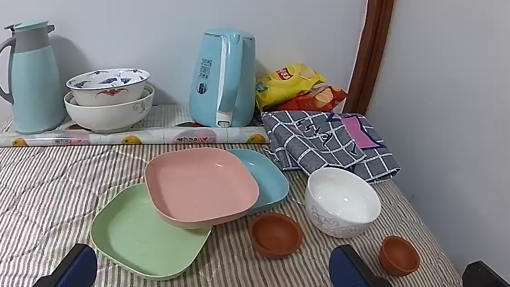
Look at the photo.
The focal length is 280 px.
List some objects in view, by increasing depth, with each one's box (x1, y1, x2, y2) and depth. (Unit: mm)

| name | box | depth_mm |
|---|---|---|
| small brown bowl | [379, 236, 420, 277] | 336 |
| green plate | [90, 183, 212, 280] | 354 |
| small brown bowl | [249, 212, 303, 258] | 368 |
| pink plate | [145, 147, 259, 229] | 388 |
| white bowl | [305, 167, 381, 238] | 414 |
| blue plate | [228, 148, 290, 214] | 439 |
| white bowl | [64, 85, 154, 133] | 485 |
| blue electric kettle | [189, 29, 255, 127] | 488 |
| folded checkered cloth | [261, 111, 400, 183] | 493 |
| red snack bag | [273, 86, 347, 112] | 562 |
| white bowl | [66, 68, 150, 107] | 585 |
| yellow snack bag | [256, 63, 326, 112] | 615 |

